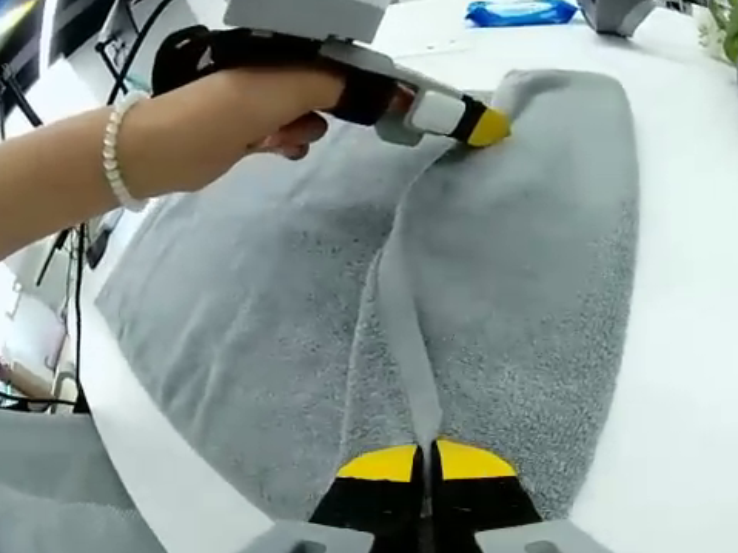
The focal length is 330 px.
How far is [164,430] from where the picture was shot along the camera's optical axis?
0.18m

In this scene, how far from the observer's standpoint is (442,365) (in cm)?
12.7

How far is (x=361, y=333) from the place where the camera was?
151mm

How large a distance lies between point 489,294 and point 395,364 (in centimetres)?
5.1

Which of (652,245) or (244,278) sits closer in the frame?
(652,245)

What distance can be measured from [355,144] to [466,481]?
0.818 feet

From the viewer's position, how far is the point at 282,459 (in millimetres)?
135

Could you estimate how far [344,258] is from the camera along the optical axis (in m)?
0.19

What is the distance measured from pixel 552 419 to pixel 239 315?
18.4 cm

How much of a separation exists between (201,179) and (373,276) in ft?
0.32

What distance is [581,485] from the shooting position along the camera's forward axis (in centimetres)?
8.0

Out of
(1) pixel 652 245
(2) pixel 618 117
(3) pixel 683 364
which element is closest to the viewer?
(3) pixel 683 364

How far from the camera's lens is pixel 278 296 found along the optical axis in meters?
0.19

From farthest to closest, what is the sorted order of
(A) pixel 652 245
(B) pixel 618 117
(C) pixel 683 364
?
(B) pixel 618 117 > (A) pixel 652 245 > (C) pixel 683 364

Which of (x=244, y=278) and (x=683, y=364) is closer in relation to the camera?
(x=683, y=364)

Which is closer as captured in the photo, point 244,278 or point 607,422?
point 607,422

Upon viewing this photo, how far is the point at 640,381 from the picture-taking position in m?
0.09

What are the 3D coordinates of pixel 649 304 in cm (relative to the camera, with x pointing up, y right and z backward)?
(-1.0, 12.3, -10.5)

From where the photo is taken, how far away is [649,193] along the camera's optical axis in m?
0.13

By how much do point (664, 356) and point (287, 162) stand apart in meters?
0.31

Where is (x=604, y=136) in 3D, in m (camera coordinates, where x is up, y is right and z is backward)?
(0.091, 0.139, -0.148)

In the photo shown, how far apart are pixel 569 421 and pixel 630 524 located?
54 millimetres

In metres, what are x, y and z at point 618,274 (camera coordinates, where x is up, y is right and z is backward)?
(0.003, 0.108, -0.113)
